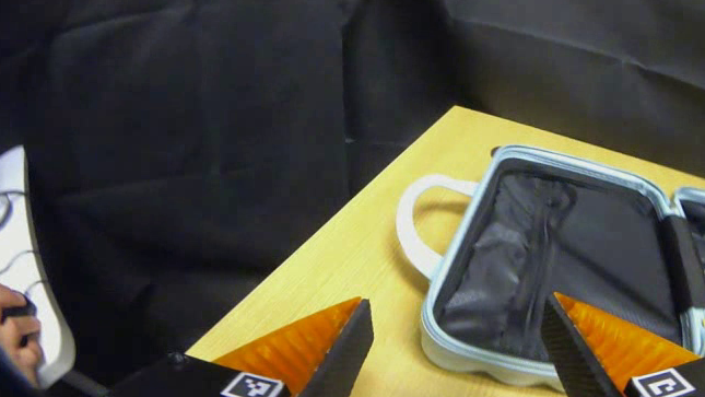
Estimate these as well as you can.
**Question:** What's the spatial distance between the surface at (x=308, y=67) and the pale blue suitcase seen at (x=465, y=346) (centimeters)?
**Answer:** 55.5 centimeters

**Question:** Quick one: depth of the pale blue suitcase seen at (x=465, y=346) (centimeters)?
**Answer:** 18.3 centimeters

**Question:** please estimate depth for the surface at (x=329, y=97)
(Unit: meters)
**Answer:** 0.634 meters

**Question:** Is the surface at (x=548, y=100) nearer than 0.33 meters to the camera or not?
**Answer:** No

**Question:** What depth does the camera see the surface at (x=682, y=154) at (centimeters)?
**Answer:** 38.9 centimeters

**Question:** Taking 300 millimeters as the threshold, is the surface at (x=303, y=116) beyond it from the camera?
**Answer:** Yes

